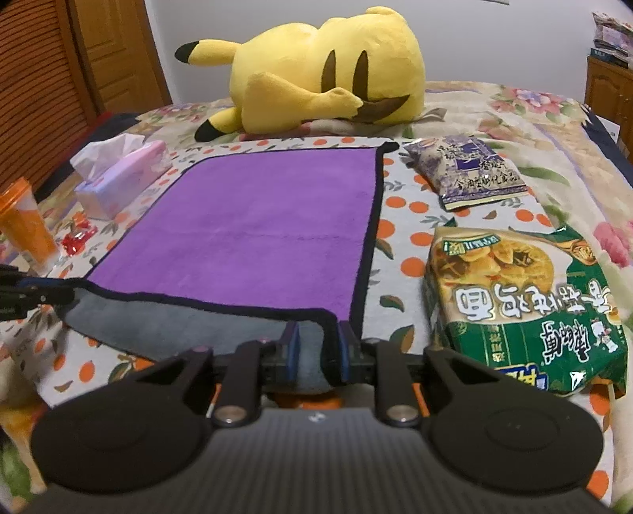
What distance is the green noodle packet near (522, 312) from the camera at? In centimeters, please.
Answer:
13
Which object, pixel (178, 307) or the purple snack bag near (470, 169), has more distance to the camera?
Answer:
purple snack bag near (470, 169)
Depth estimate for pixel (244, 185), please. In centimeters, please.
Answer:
35
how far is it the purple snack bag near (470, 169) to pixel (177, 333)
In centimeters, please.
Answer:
31
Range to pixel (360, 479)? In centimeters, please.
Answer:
4
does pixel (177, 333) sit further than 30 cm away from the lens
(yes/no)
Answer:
no
